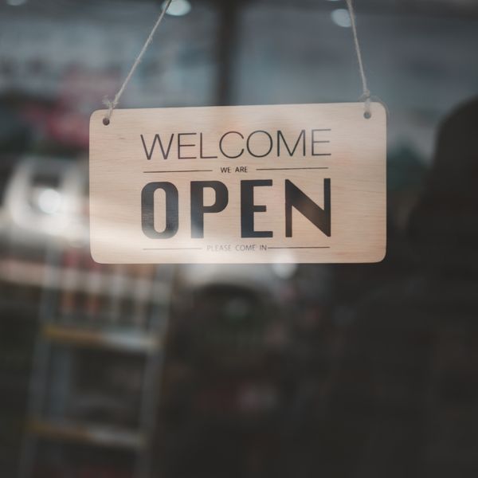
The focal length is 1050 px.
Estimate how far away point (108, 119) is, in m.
1.00
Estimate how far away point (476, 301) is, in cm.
147.7
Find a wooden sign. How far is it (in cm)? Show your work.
Location: (238, 184)
Opposite edges: (90, 186), (384, 182)
Size in pixels = √((384 − 90)² + (186 − 182)²) = 294 px
Real size ≈ 28.0 cm
Depth = focal length × real size / size in pixels = 1050 × 28.0 / 294 = 100.0 cm
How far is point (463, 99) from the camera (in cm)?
147.8
